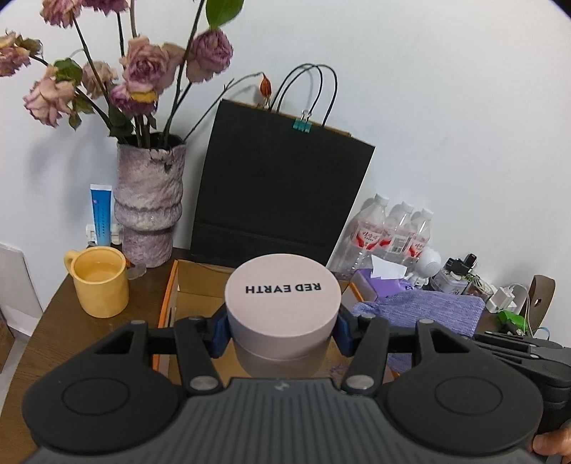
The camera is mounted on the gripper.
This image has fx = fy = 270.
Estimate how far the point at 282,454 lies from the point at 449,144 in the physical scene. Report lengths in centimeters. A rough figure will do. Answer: 68 cm
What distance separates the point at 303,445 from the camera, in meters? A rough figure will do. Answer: 0.04 m
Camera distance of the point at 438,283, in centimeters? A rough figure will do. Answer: 71 cm
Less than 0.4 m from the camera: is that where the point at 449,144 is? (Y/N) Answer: N
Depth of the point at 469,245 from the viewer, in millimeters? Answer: 701 mm
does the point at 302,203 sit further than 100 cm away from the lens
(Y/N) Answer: N
